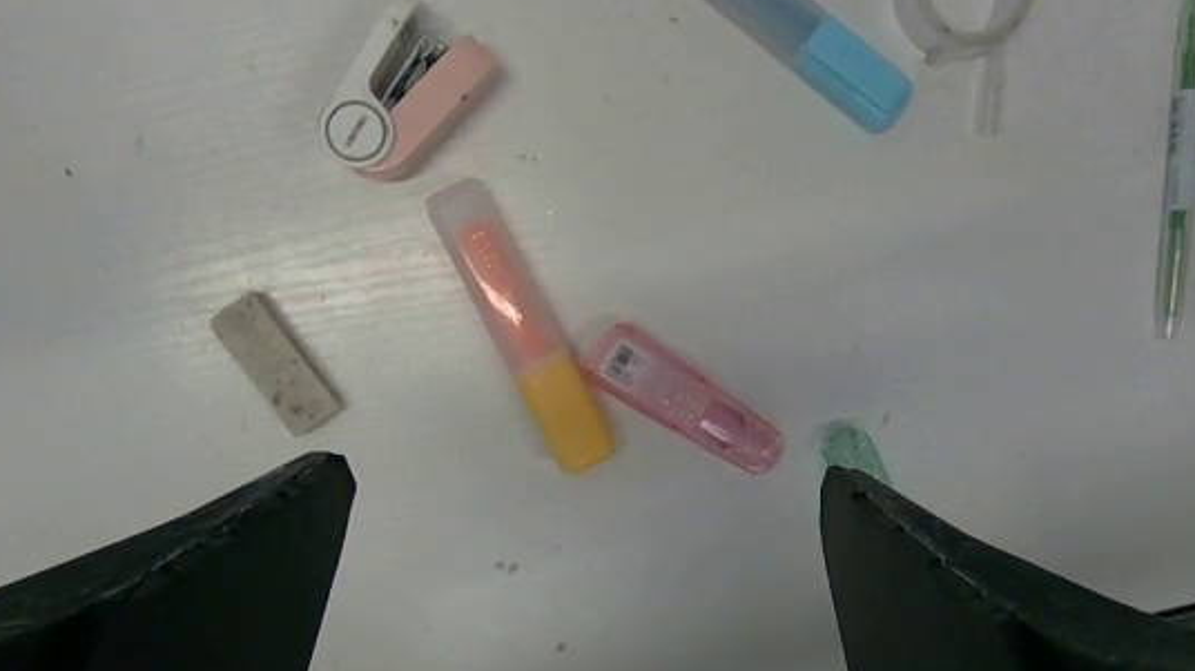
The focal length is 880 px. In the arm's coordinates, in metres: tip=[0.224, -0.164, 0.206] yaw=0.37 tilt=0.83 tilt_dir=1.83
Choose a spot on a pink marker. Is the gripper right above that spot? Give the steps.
Pink marker: at (632, 364)
Where the gripper would land: (546, 400)
Error right in the picture ≈ 0.033 m
Error up in the picture ≈ 0.013 m
Picture right, in the arm's axes = (cos(yaw), sin(yaw)) = (cos(0.37), sin(0.37)) = (0.932, 0.362)
Picture up, in the arm's axes = (-sin(yaw), cos(yaw)) = (-0.362, 0.932)
Move = error right · picture right + error up · picture up = 0.033 · (0.932, 0.362) + 0.013 · (-0.362, 0.932) = (0.026, 0.024) m
Goal = tip + move = (0.224, -0.164) + (0.026, 0.024) = (0.250, -0.140) m
Length of the move = √(0.026² + 0.024²) = 0.035 m
Lined up (within 0.02 m)? 0.035 ≥ 0.02, so no
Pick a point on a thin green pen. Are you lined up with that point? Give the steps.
Thin green pen: at (1182, 157)
Where the gripper would land: (546, 400)
Error right in the picture ≈ 0.260 m
Error up in the picture ≈ 0.099 m
Picture right, in the arm's axes = (cos(yaw), sin(yaw)) = (cos(0.37), sin(0.37)) = (0.932, 0.362)
Picture up, in the arm's axes = (-sin(yaw), cos(yaw)) = (-0.362, 0.932)
Move = error right · picture right + error up · picture up = 0.260 · (0.932, 0.362) + 0.099 · (-0.362, 0.932) = (0.206, 0.186) m
Goal = tip + move = (0.224, -0.164) + (0.206, 0.186) = (0.430, 0.022) m
Length of the move = √(0.206² + 0.186²) = 0.278 m
Lined up (within 0.02 m)? 0.278 ≥ 0.02, so no
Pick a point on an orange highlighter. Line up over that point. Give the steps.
Orange highlighter: at (533, 346)
Where the gripper would land: (546, 400)
Error right in the picture ≈ -0.004 m
Error up in the picture ≈ 0.020 m
Picture right, in the arm's axes = (cos(yaw), sin(yaw)) = (cos(0.37), sin(0.37)) = (0.932, 0.362)
Picture up, in the arm's axes = (-sin(yaw), cos(yaw)) = (-0.362, 0.932)
Move = error right · picture right + error up · picture up = -0.004 · (0.932, 0.362) + 0.020 · (-0.362, 0.932) = (-0.011, 0.017) m
Goal = tip + move = (0.224, -0.164) + (-0.011, 0.017) = (0.213, -0.147) m
Length of the move = √((-0.011)² + 0.017²) = 0.02025 m
Already lined up (within 0.02 m)? 0.02025 ≥ 0.02, so no
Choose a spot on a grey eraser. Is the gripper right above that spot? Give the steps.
Grey eraser: at (246, 328)
Where the gripper would land: (546, 400)
Error right in the picture ≈ -0.110 m
Error up in the picture ≈ 0.026 m
Picture right, in the arm's axes = (cos(yaw), sin(yaw)) = (cos(0.37), sin(0.37)) = (0.932, 0.362)
Picture up, in the arm's axes = (-sin(yaw), cos(yaw)) = (-0.362, 0.932)
Move = error right · picture right + error up · picture up = -0.110 · (0.932, 0.362) + 0.026 · (-0.362, 0.932) = (-0.112, -0.016) m
Goal = tip + move = (0.224, -0.164) + (-0.112, -0.016) = (0.112, -0.180) m
Length of the move = √((-0.112)² + (-0.016)²) = 0.113 m
Lined up (within 0.02 m)? 0.113 ≥ 0.02, so no
